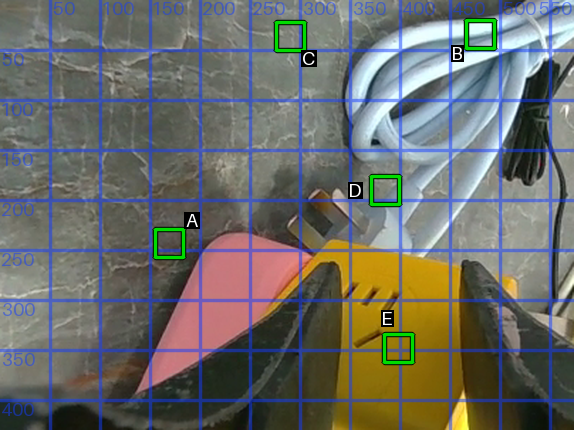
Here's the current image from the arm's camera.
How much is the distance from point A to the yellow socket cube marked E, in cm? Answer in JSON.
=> {"result_cm": 7.9}
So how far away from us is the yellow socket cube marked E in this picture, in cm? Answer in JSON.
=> {"result_cm": 13.7}
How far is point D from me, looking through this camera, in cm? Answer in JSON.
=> {"result_cm": 24.7}
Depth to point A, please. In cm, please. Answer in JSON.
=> {"result_cm": 18.6}
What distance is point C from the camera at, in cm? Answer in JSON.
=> {"result_cm": 19.2}
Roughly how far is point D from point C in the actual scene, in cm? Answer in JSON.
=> {"result_cm": 8.1}
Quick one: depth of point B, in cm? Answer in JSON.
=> {"result_cm": 22.3}
